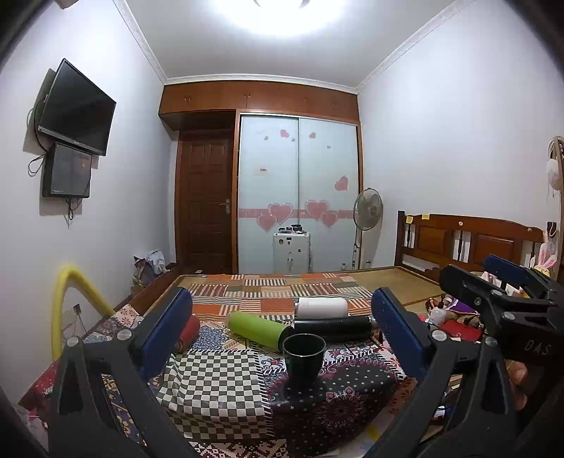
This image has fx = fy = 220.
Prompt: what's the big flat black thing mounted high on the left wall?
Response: it's a flat-screen tv.

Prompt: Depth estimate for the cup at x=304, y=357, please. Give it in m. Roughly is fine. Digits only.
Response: 0.3

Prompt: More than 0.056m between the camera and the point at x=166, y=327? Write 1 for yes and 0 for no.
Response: 1

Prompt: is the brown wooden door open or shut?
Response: it's shut

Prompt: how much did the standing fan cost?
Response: i can't tell the fan's price from a photo.

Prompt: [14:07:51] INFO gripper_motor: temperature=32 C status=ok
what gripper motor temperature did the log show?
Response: the log shows the gripper motor at 32 c.

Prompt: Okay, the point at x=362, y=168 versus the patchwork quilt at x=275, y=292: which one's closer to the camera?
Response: patchwork quilt at x=275, y=292

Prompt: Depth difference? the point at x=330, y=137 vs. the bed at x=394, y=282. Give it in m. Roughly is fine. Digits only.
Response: 1.1

